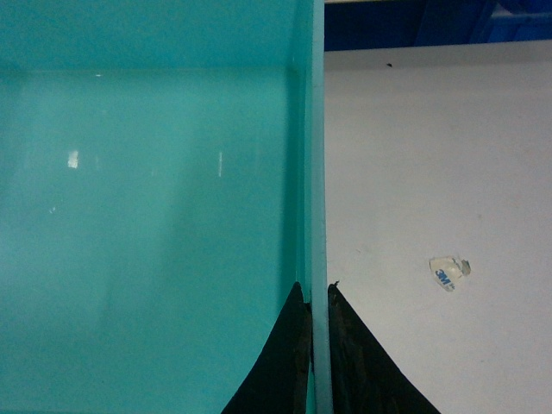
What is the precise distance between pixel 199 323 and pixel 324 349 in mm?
122

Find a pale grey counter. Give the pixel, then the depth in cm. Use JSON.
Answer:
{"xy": [431, 154], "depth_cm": 31.6}

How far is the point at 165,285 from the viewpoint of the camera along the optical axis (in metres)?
0.19

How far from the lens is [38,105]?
0.772 feet

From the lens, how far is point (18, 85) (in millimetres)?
241

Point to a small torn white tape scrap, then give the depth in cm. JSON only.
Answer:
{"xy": [448, 272], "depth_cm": 26.5}

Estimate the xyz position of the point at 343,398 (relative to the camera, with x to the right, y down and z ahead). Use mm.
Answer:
(12, 38, 70)

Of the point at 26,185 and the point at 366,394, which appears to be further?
the point at 26,185

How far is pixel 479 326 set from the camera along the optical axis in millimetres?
247

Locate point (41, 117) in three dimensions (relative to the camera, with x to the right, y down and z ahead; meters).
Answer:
(-0.164, -0.064, 0.232)

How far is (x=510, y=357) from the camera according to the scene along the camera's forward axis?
0.24 metres

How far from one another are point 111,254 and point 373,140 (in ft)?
0.79

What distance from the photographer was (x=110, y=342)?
184 millimetres

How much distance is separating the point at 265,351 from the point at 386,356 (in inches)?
1.02

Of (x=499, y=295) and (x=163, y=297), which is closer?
(x=163, y=297)

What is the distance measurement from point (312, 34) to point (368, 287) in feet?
0.62

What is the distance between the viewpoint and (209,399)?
167 millimetres

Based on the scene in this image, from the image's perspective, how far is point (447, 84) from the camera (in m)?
0.36
